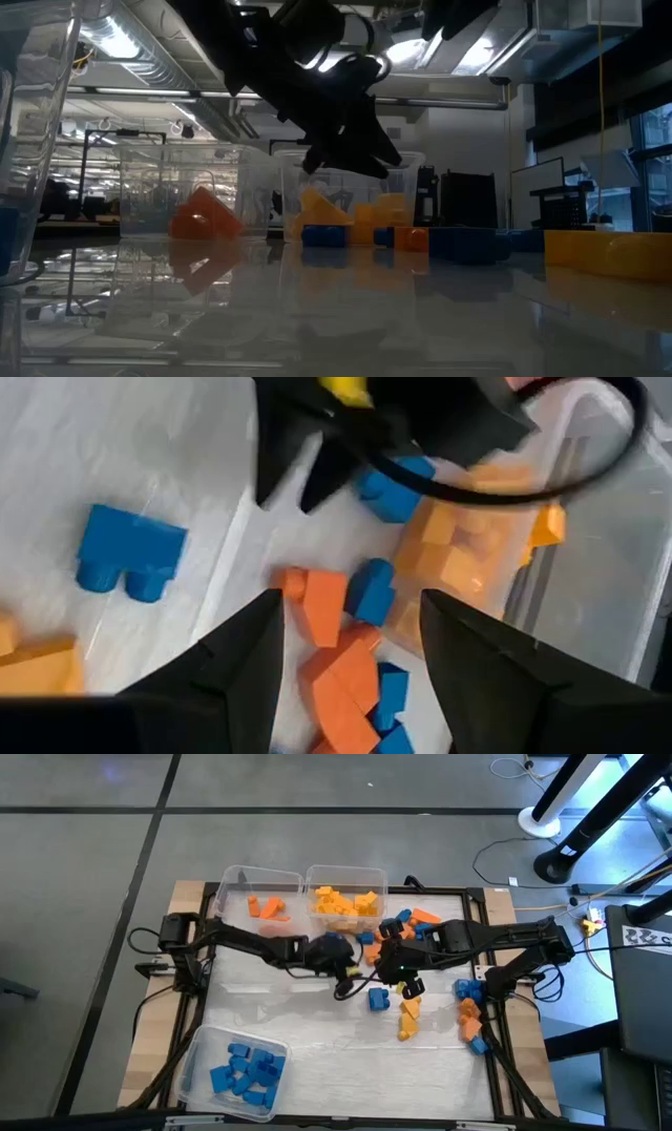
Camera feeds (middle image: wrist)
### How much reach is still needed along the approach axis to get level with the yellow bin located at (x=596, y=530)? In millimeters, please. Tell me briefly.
The yellow bin located at (x=596, y=530): 297 millimetres.

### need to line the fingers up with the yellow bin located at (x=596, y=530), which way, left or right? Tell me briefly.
Right!

